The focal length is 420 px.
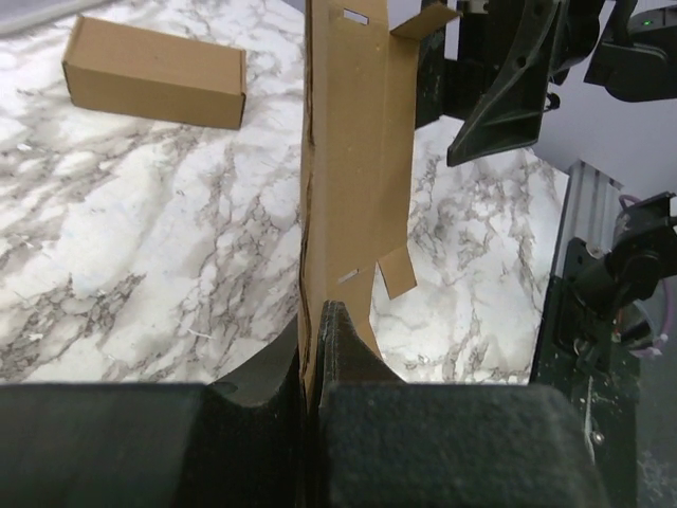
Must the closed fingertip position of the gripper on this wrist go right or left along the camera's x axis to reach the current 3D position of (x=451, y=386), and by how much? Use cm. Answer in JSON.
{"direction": "right", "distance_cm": 1.6}

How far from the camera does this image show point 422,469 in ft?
0.096

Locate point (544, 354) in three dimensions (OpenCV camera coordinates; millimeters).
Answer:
(229, 107, 467)

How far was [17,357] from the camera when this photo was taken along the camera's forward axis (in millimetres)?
305

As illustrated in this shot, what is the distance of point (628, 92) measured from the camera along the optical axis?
34.0cm

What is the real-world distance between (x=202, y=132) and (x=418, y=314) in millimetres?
326

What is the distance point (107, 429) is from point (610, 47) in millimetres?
416

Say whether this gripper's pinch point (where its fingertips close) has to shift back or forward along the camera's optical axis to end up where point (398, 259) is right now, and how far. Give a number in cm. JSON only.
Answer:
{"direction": "forward", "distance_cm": 22.1}

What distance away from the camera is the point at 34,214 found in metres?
0.369

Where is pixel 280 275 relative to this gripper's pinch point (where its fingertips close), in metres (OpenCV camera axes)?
(-0.054, -0.002, 0.265)

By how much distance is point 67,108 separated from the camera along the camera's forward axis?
17.55 inches

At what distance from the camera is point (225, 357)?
1.159 ft

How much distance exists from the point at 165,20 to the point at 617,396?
2.497ft

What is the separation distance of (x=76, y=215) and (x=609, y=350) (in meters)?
0.598

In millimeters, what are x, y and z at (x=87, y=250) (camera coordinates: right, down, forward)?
(-227, -8, 366)

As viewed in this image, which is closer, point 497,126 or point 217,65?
point 497,126

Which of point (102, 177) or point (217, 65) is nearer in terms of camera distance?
point (102, 177)

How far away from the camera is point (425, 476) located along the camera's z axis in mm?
29

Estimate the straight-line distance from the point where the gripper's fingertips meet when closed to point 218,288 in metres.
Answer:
0.260

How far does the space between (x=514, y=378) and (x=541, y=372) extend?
0.129 feet

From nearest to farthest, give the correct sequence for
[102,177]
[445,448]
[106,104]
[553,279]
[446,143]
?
[445,448] < [102,177] < [106,104] < [553,279] < [446,143]

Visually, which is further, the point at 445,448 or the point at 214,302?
the point at 214,302

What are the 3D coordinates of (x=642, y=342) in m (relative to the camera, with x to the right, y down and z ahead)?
(0.381, 0.105, 0.520)

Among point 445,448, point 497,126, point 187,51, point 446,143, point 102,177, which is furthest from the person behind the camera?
point 446,143

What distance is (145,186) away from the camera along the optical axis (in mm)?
422

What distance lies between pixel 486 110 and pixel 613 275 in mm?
304

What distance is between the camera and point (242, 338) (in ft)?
1.205
